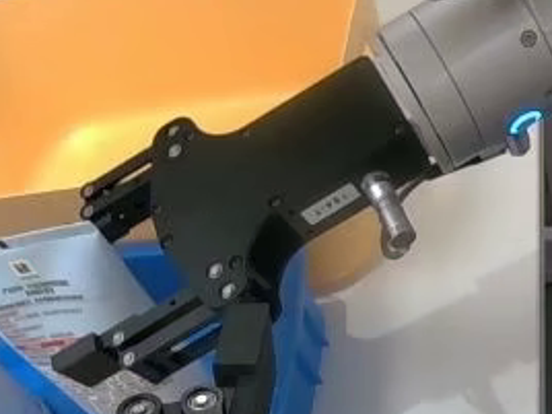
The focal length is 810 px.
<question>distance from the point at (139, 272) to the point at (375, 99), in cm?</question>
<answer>27.8 centimeters.</answer>
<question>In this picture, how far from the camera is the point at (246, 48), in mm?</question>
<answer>667 millimeters.</answer>
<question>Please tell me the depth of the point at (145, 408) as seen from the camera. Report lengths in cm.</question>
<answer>15.8 centimeters.</answer>
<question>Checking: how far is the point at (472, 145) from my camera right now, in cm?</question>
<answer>26.4 centimeters.</answer>
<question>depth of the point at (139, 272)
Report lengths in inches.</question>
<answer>20.1 inches.</answer>
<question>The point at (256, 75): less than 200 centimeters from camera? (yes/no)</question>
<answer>Yes.</answer>
